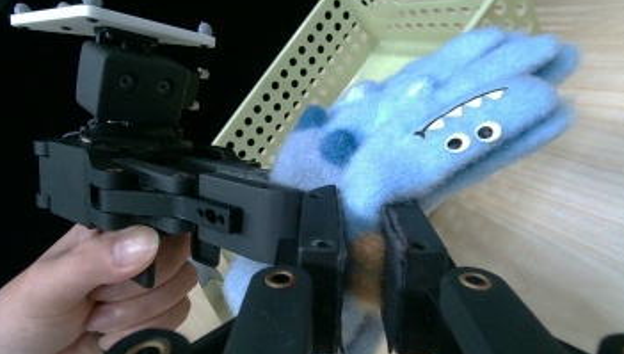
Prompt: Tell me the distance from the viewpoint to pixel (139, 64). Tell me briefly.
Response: It's roughly 7 inches from the lens.

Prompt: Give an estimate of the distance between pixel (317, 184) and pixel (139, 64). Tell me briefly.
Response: Estimated: 5 inches.

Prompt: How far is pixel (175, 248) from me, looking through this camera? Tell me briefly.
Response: Pixel (175, 248) sits about 7 inches away.

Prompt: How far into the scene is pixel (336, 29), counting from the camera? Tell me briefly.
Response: It's roughly 16 inches from the lens.

